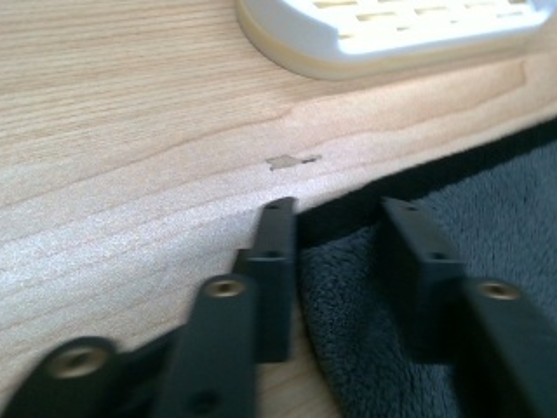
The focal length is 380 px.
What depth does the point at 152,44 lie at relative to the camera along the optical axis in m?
0.14

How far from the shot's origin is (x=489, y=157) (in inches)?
5.45

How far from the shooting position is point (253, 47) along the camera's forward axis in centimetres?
14.7

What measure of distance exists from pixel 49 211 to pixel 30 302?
0.02 m

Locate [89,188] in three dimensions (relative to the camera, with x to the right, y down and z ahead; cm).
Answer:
(-5.3, -0.6, 11.0)

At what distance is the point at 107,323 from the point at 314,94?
0.10 m

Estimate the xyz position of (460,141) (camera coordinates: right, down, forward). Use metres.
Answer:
(0.075, -0.027, 0.150)

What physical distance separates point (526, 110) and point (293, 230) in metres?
0.15

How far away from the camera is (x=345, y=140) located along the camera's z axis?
0.14 metres

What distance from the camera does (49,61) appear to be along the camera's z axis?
0.13 meters

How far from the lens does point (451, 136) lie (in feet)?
0.49

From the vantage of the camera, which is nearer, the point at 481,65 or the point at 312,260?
the point at 312,260

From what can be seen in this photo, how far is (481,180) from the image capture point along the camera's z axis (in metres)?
0.13

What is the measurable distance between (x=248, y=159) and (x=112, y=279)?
0.177 ft

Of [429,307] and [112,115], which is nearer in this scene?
[429,307]

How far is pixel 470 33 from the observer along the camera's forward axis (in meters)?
0.16

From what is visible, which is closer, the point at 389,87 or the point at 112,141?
the point at 112,141

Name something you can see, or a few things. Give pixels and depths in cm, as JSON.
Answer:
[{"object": "towel", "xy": [543, 216], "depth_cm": 12.5}]
